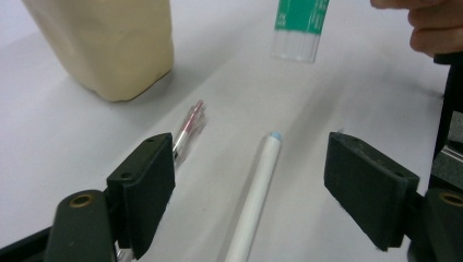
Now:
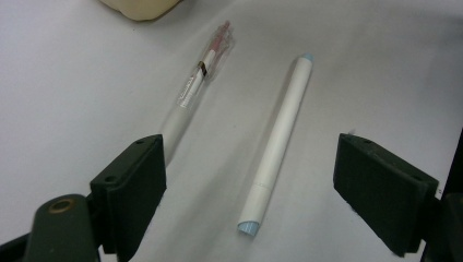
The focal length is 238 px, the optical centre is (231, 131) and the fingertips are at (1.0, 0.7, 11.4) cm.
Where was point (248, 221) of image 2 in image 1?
out of view
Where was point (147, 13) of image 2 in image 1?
[124, 93]
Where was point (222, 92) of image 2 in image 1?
[192, 173]
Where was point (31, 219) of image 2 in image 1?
out of view
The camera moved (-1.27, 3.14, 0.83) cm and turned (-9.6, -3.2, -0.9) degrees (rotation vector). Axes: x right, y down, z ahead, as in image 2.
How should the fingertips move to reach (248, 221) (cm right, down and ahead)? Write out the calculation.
In image 1: out of view, so can't triangulate
Depth by eye ≈ 13.7 cm
Right of the camera = (x - centre x) × depth / focal length = (248 - 231) × 13.7 / 238 = 1.0 cm
Down from the camera = (y - centre y) × depth / focal length = (221 - 131) × 13.7 / 238 = 5.2 cm
From the fingertips = (right, down, depth) - fingertips = (1.0, 5.2, 13.7) - (1.0, 0.7, 11.4) = (0.0, 4.5, 2.3) cm
Is that point where the fingertips would close? no
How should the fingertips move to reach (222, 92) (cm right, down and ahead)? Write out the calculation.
In image 1: (192, 173)
Lens distortion: small
Without the rotation = (192, 173) rotated by (9.6, 3.2, 0.9) degrees = (206, 132)
Shift in y = 132 - 92 = 40 px
Pixels from centre = 132 - 131 = 1 px
Depth = (focal length × move down - pixels from centre × move ahead) / shift = (238 × 3.14 - 1 × 0.83) / 40 = (747.32 - 0.83) / 40 = 746.49 / 40 = 18.7 cm
Right of the camera = (x - centre x) × depth / focal length = (222 - 231) × 18.7 / 238 = -0.7 cm
Down from the camera = (y - centre y) × depth / focal length = (92 - 131) × 18.7 / 238 = -3.1 cm
From the fingertips = (right, down, depth) - fingertips = (-0.7, -3.1, 18.7) - (1.0, 0.7, 11.4) = (-1.7, -3.8, 7.3) cm
Is that point where the fingertips would close? no
